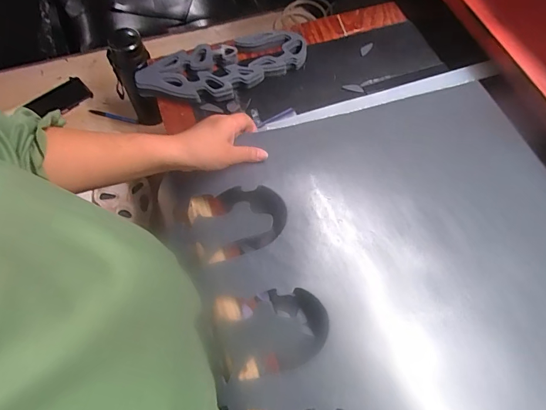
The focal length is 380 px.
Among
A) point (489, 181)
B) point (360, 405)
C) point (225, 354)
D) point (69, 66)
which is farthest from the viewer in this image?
point (69, 66)

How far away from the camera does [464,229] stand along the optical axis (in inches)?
19.04

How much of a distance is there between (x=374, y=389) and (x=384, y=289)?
10.8 cm

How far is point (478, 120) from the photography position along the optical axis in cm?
56.2

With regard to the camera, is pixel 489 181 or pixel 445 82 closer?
pixel 489 181

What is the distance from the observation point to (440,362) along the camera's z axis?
16.14 inches

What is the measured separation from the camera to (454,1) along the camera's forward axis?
593 mm

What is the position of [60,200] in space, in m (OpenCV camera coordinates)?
(-0.162, -0.003, 0.291)

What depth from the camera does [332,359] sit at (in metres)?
0.41

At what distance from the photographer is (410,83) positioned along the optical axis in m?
0.59

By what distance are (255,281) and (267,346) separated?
0.243ft

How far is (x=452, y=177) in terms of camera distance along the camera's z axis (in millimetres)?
518

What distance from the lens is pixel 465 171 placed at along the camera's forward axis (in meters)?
0.52

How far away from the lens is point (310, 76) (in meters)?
0.65

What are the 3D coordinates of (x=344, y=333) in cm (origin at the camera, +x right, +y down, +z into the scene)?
(7.9, 14.1, 42.1)

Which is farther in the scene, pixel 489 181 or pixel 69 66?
pixel 69 66

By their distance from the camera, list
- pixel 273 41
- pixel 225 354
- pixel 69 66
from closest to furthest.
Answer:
pixel 225 354, pixel 273 41, pixel 69 66

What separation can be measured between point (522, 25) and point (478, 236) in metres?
0.50

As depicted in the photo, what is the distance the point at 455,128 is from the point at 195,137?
36.8 centimetres

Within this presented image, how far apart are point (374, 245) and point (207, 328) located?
0.22 metres

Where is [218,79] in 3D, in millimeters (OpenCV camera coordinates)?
(-88, -202, 614)

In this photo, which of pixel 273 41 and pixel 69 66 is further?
pixel 69 66

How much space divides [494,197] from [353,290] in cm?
23.3
